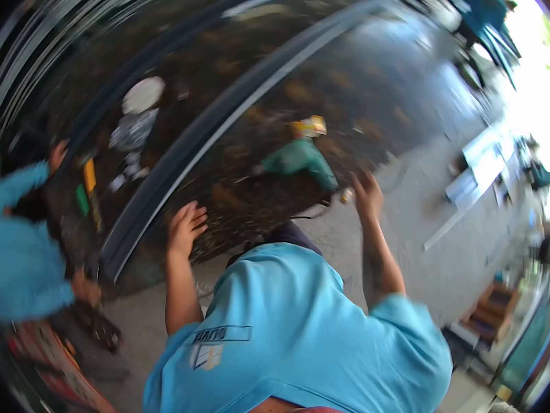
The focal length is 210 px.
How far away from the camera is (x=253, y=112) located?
1.916 ft

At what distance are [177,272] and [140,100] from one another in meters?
0.561

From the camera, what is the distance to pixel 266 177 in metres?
0.566

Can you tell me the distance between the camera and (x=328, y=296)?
0.920 feet

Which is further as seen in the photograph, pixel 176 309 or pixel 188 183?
pixel 188 183

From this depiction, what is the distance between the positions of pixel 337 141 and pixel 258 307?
0.503 m

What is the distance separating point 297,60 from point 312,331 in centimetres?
70.0

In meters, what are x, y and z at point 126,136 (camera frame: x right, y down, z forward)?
(-0.459, -0.213, 0.510)

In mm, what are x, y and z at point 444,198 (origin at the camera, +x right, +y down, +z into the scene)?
(1333, -56, 1280)

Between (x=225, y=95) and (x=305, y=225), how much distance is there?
3.275ft

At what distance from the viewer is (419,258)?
140.2cm

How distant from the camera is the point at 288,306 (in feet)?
0.877

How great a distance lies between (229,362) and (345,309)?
16.4 centimetres

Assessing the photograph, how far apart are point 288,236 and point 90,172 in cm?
70.4

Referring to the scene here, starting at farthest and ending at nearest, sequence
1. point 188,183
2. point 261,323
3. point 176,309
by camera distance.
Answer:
point 188,183
point 176,309
point 261,323

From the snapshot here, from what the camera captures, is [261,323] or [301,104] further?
[301,104]

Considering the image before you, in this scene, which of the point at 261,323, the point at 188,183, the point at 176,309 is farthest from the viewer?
the point at 188,183

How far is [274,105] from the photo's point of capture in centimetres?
59.4

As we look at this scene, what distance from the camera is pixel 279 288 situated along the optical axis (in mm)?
314

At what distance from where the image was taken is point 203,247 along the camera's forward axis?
56.0cm

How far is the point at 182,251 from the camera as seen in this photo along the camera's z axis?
0.433 meters

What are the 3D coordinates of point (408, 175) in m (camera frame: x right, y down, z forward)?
(0.949, -0.214, 1.285)

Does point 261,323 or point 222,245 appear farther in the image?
point 222,245
